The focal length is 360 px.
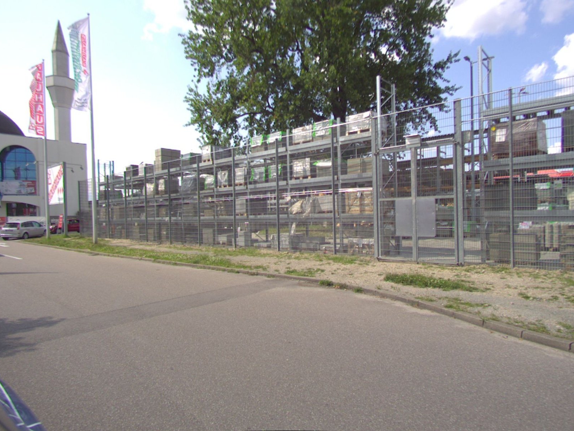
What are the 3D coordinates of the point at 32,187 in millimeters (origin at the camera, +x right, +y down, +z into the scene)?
(-32860, -3545, 46408)

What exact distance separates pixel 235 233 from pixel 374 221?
572 cm

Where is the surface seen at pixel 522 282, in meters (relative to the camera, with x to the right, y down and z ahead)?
(4.51, 1.24, 6.83)

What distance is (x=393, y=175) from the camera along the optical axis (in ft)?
38.9

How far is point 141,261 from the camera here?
41.6 ft

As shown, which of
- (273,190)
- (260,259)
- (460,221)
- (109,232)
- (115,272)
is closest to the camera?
(460,221)

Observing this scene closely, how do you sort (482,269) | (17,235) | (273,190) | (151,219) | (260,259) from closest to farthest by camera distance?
1. (482,269)
2. (260,259)
3. (273,190)
4. (151,219)
5. (17,235)

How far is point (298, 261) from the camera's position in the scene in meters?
10.5

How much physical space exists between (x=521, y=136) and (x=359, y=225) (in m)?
4.69

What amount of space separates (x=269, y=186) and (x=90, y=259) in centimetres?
722

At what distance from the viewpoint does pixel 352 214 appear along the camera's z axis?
37.6 ft

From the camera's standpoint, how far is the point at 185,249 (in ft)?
50.8

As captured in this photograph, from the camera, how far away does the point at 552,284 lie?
6.45 meters

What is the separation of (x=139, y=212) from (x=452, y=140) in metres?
17.0

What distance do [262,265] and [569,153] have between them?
25.4ft

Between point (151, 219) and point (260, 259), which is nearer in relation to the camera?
point (260, 259)

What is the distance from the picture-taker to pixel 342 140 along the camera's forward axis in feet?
39.1

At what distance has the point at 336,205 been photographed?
11865mm

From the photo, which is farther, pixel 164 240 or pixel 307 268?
pixel 164 240

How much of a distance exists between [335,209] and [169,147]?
1231 cm

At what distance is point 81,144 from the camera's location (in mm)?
50430

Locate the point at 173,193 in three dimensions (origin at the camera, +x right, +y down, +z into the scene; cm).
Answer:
(-638, -122, 2017)
